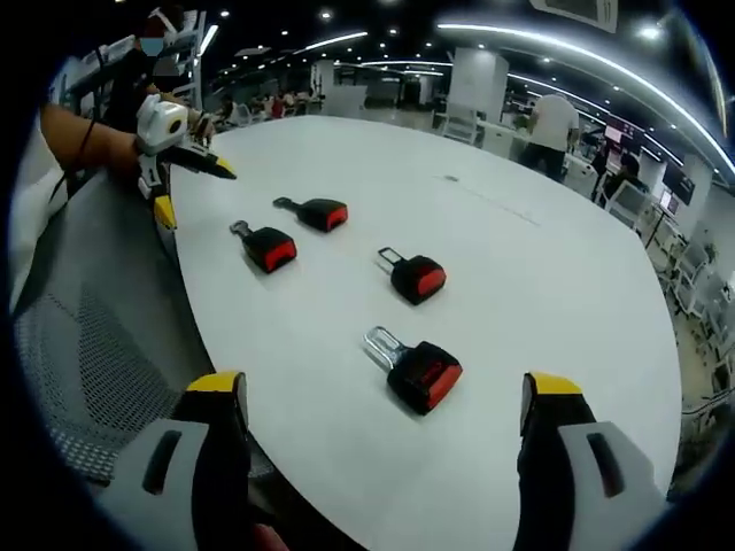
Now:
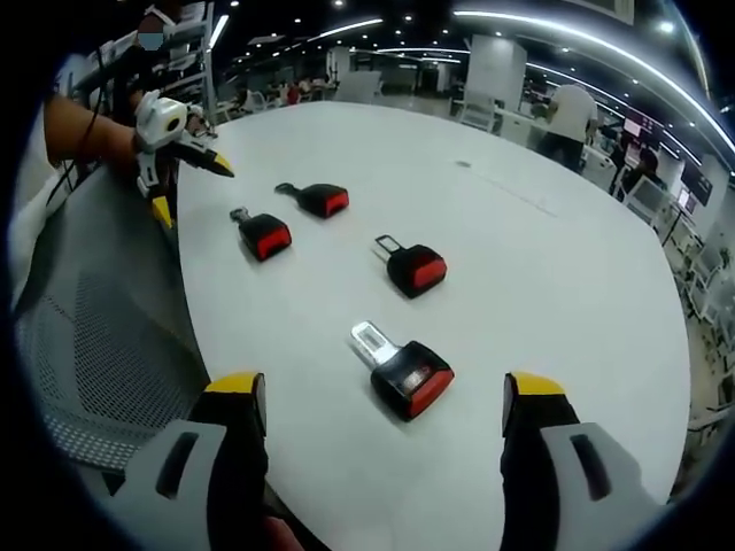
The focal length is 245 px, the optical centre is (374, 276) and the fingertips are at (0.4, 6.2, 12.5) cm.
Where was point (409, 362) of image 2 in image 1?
[423, 360]
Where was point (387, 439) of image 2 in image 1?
[404, 431]
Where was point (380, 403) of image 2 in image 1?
[397, 399]
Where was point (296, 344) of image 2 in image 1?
[309, 351]
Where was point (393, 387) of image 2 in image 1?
[412, 384]
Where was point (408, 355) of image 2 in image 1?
[421, 354]
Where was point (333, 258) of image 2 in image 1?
[338, 270]
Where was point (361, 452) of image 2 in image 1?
[380, 447]
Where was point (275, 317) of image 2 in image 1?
[285, 327]
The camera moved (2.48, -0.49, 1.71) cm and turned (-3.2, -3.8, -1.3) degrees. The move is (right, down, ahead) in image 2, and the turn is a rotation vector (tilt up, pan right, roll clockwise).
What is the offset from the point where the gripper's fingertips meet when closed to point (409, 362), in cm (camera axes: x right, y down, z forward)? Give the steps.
In image 1: (423, 360)
Lens distortion: small
Without the rotation = (423, 360) rotated by (3.2, 3.8, 1.3) degrees = (437, 347)
Parallax in x = 437 - 409 = 28 px
Pixels from centre = 437 - 374 = 63 px
Depth = (focal length * move right - pixels from centre * move ahead) / parallax = (245 * 2.48 - 63 * 1.71) / 28 = (607.6 - 107.73) / 28 = 499.87 / 28 = 17.9 cm
Right of the camera ≈ 2.7 cm
Down from the camera ≈ 6.6 cm
From the fingertips = (right, down, depth) - fingertips = (2.7, 6.6, 17.9) - (0.4, 6.2, 12.5) = (2.3, 0.4, 5.4) cm
Between the fingers? no
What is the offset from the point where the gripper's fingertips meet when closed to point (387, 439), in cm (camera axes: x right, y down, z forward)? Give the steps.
In image 1: (404, 431)
Lens distortion: too large to triangulate
Estimated depth ≈ 15.9 cm
Right of the camera ≈ 1.0 cm
Down from the camera ≈ 12.6 cm
From the fingertips = (right, down, depth) - fingertips = (1.0, 12.6, 15.9) - (0.4, 6.2, 12.5) = (0.6, 6.4, 3.4) cm
Between the fingers? no
